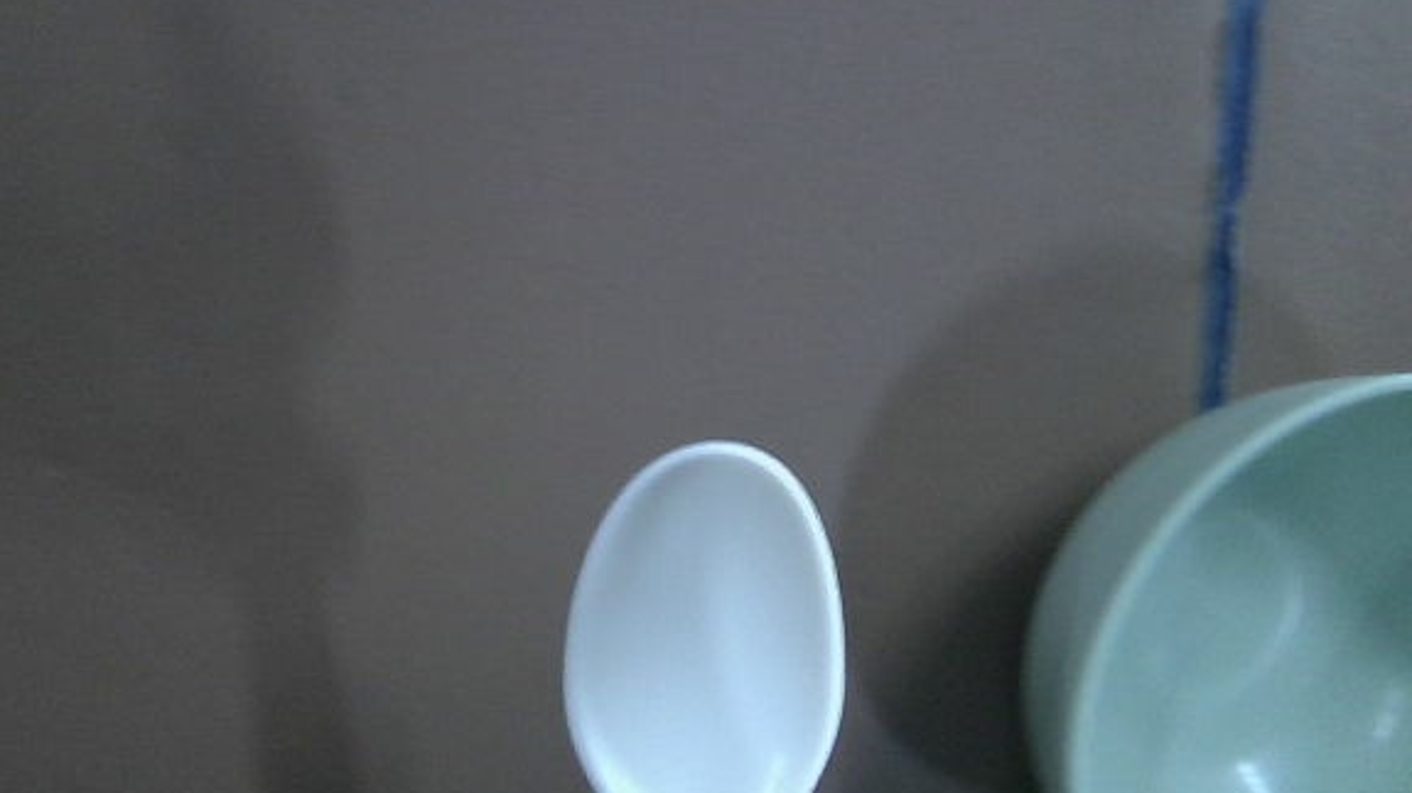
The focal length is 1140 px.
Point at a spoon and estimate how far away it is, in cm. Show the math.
Pixel: (706, 632)
Edges: (568, 714), (838, 714)
Size in the image = 838 − 568 = 270 px
Real size ≈ 3.4 cm
Depth = focal length × real size / size in the image = 1140 × 3.4 / 270 = 14.4 cm
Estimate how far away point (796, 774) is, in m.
0.14
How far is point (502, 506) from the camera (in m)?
0.24
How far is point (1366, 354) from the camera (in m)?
0.28
